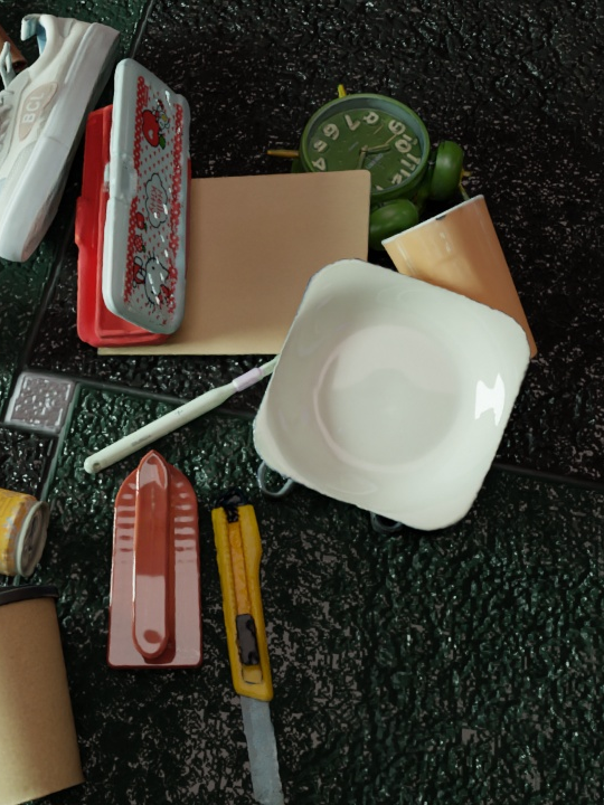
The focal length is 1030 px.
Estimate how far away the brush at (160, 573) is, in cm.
70.0
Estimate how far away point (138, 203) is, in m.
0.721
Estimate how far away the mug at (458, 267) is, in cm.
74.9
